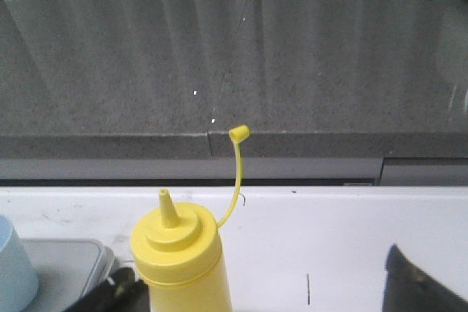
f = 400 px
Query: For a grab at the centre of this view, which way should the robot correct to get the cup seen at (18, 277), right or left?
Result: left
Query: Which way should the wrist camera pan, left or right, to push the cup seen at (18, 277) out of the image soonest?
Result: right
